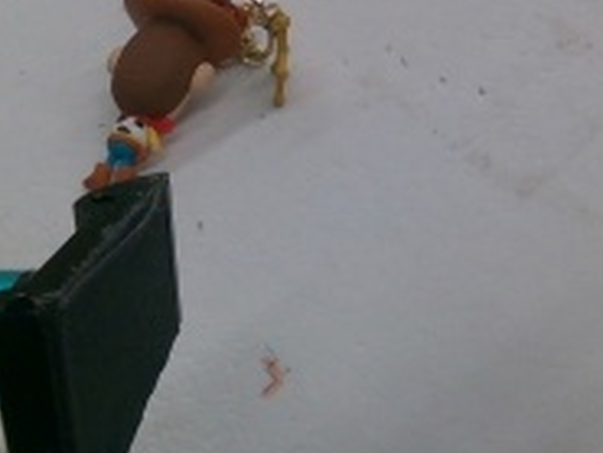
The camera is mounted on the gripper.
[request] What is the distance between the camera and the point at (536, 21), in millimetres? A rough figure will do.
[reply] approximately 255mm
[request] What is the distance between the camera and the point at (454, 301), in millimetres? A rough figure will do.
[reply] approximately 189mm
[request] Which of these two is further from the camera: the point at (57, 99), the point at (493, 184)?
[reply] the point at (57, 99)
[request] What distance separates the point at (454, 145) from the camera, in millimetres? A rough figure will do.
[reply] approximately 222mm
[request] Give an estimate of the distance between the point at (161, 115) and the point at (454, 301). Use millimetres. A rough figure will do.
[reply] approximately 110mm
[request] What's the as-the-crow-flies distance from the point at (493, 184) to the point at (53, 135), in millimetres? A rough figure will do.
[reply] approximately 146mm
